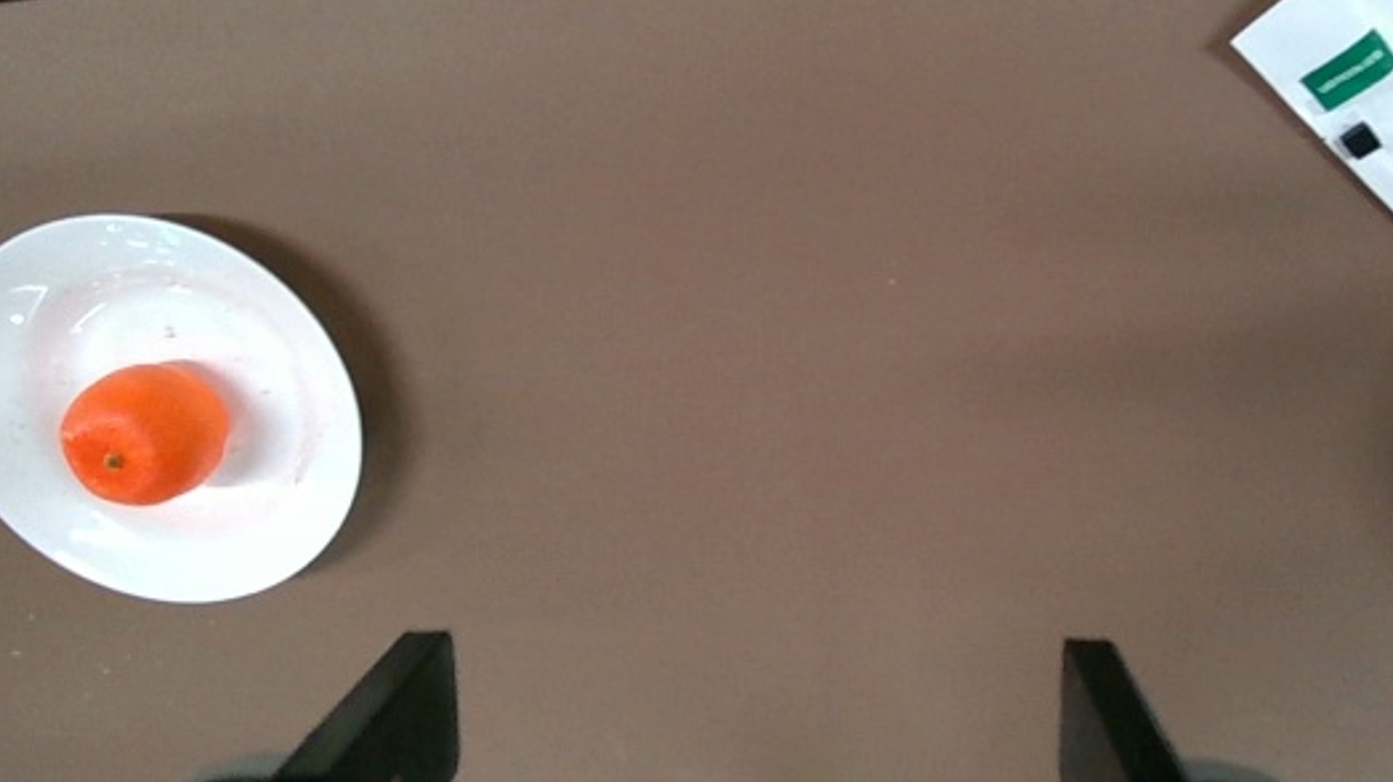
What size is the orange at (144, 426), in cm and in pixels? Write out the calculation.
True span: about 7.2 cm
Edges: (144, 365), (144, 504)
Span in the image = 504 - 365 = 139 px
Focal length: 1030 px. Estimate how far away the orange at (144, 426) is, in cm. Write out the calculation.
Depth = focal length * true span / span in the image = 1030 * 7.2 / 139 = 53.4 cm
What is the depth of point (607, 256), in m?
0.550
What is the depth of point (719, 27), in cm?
51.6
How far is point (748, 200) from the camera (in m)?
0.541
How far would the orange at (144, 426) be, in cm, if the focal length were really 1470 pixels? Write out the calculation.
Depth = focal length * true span / span in the image = 1470 * 7.2 / 139 = 76.1 cm
